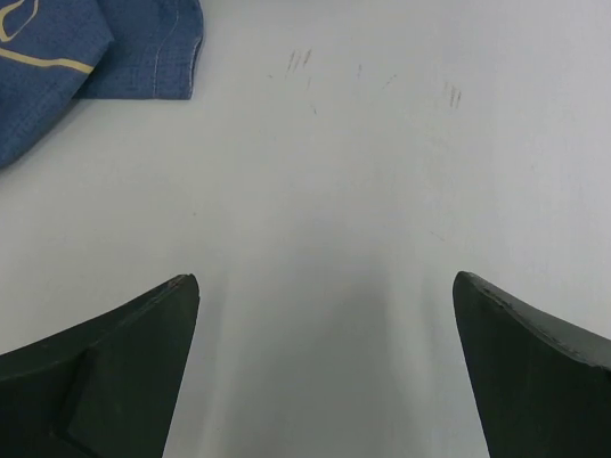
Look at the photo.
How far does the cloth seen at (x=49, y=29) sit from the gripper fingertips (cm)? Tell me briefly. 21.9 cm.
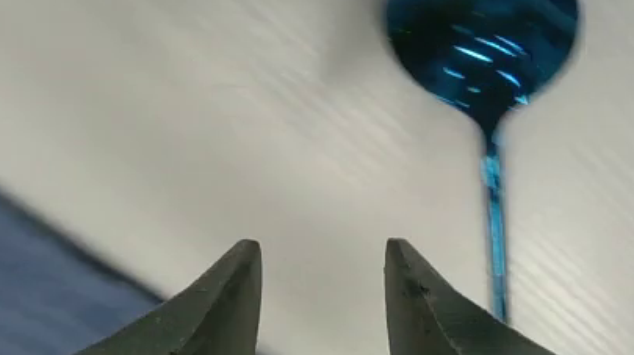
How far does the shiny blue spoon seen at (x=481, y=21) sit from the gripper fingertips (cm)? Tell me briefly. 6.5 cm.
